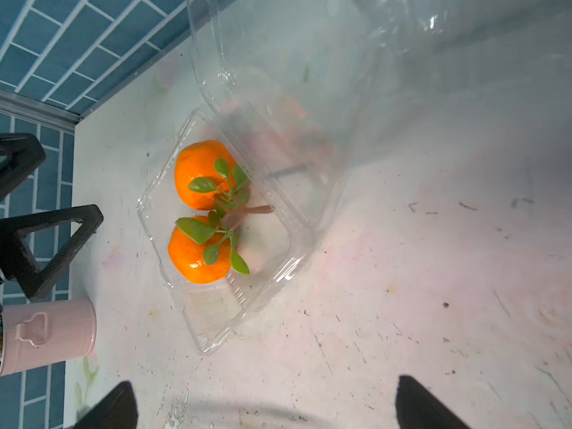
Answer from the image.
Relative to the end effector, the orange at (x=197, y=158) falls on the left.
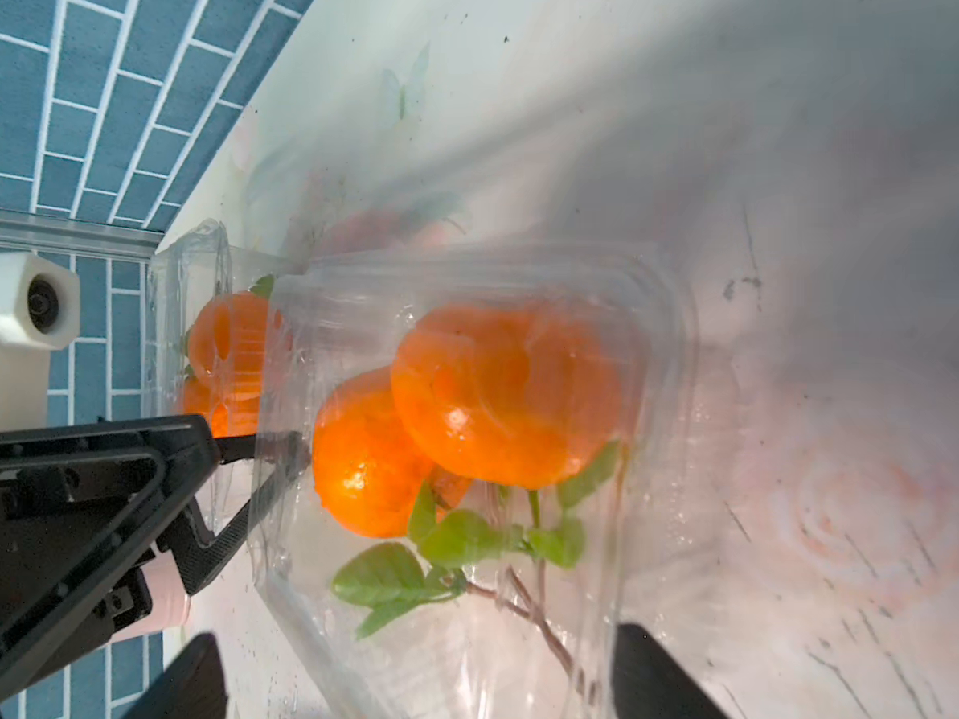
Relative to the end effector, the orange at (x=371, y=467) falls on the left.
